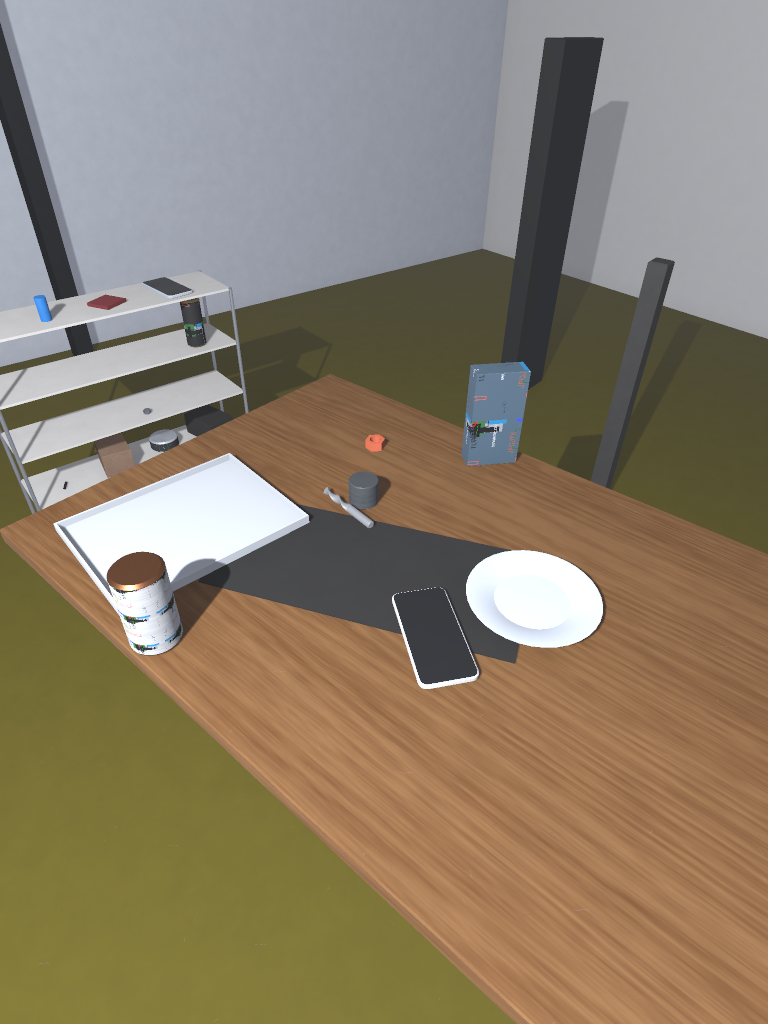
Check whether the distance from the camera to the nut at (375, 443) is below 50cm. No
Find the distance between the tray at (183, 522) and the camera. 99.2cm
Is the phone at (434, 638) or is the spot at pixel (263, 447) the farther one from the camera? The spot at pixel (263, 447)
Tell me how far into the scene the spot at pixel (528, 373) sits, measured from the camera. 104.0cm
Which is closer to the camera if you compare the spot at pixel (533, 899) and the spot at pixel (142, 569)? The spot at pixel (533, 899)
What is the Euclidean distance between the tray at (183, 522) and the nut at (375, 443)? 37.3cm
What distance separates the spot at pixel (282, 451) from the camera? 116.8cm
